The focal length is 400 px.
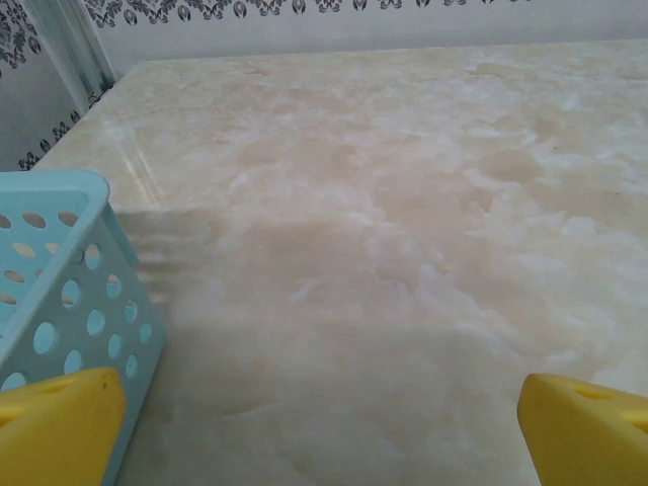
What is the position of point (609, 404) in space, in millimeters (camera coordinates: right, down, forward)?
(55, 30, 74)

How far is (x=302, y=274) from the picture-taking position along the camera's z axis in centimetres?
20.8

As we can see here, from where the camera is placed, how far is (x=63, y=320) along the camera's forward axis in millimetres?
112

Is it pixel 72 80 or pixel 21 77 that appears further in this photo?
pixel 72 80

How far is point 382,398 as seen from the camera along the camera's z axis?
0.16 meters

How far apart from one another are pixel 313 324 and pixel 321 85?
9.81 inches

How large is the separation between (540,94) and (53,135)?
0.47 metres

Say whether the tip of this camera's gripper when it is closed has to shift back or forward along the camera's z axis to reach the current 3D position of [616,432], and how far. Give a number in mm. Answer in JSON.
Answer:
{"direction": "back", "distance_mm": 28}

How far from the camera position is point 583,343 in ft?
0.55

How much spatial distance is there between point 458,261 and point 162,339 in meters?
0.15

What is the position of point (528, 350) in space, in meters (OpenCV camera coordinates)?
(0.090, 0.044, 0.168)

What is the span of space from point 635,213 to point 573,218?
3.4 cm

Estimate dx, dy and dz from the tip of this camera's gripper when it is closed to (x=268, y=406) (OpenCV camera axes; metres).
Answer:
(-0.021, 0.031, 0.068)

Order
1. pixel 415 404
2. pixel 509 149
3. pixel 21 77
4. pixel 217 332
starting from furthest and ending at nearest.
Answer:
pixel 21 77
pixel 509 149
pixel 217 332
pixel 415 404

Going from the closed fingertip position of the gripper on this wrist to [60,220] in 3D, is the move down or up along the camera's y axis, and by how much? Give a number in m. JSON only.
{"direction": "up", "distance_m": 0.044}

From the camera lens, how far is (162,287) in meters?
0.21

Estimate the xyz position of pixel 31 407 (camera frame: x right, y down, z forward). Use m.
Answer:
(-0.053, 0.030, 0.073)

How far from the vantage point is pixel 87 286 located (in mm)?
123

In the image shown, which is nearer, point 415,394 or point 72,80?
point 415,394

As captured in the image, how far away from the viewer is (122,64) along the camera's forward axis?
449 millimetres

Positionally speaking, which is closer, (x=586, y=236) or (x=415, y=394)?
(x=415, y=394)

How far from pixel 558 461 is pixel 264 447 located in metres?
0.10

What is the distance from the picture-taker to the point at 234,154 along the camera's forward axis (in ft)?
0.96

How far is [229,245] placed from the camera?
22.8cm

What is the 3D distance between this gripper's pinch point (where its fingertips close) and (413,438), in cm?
7.5

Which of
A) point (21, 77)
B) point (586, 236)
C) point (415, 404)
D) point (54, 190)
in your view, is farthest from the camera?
point (21, 77)

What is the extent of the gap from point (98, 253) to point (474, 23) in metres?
0.40
